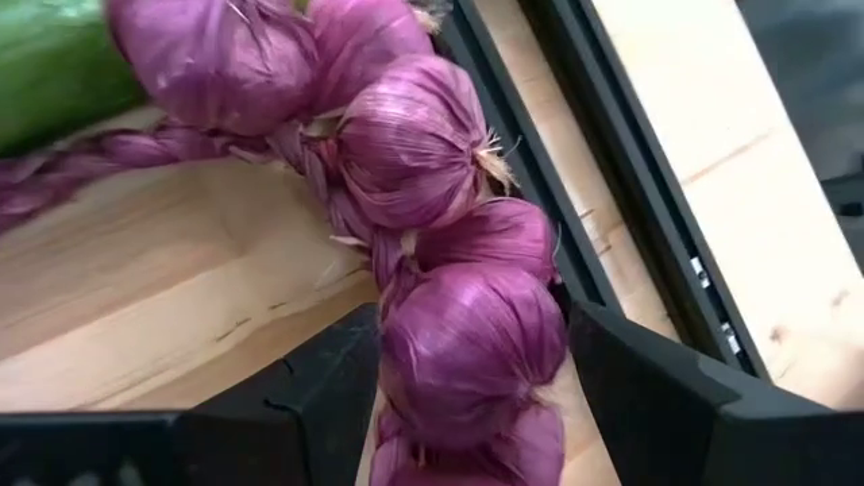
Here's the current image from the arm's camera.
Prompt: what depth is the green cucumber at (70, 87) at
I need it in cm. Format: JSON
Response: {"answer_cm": 12}

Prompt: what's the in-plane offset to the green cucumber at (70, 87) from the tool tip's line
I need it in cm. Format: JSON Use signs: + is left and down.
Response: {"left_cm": 12, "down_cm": -5}

